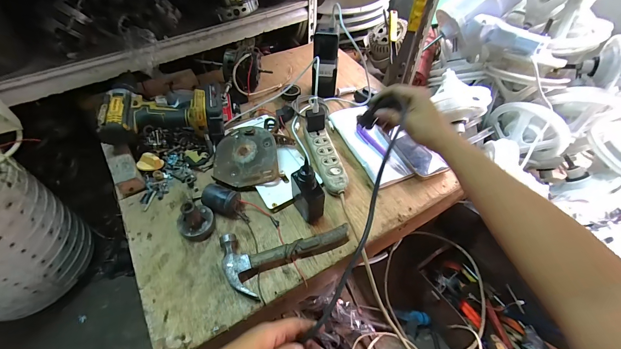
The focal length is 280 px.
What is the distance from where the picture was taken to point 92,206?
78.3 centimetres

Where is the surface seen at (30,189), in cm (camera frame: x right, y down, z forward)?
(-57.6, 3.2, 57.7)

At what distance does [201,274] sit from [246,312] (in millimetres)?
95

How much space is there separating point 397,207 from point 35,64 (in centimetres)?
80.6

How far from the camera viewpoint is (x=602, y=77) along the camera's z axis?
604 millimetres

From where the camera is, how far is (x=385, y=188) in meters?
0.535

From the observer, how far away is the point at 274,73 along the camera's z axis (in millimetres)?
759

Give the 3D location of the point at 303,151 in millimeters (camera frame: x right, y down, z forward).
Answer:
(-14, -47, 570)

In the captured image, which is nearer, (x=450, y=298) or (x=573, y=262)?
(x=573, y=262)

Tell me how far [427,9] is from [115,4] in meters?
0.677

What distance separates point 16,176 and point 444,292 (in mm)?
927

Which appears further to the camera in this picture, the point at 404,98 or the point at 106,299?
the point at 106,299

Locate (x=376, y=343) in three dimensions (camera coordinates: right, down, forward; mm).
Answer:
(157, 400, 663)

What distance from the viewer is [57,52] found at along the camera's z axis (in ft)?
1.972

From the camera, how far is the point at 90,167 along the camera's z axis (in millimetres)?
777

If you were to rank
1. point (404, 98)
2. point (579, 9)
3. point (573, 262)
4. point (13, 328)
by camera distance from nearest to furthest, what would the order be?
point (573, 262), point (404, 98), point (579, 9), point (13, 328)

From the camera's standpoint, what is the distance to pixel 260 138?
556 millimetres

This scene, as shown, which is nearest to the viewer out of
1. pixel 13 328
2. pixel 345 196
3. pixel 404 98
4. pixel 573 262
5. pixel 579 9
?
pixel 573 262

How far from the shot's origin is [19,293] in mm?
598

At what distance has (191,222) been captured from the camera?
45.1cm

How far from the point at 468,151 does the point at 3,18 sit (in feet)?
2.914

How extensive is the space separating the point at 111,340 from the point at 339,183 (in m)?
0.682

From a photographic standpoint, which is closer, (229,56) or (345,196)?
(345,196)
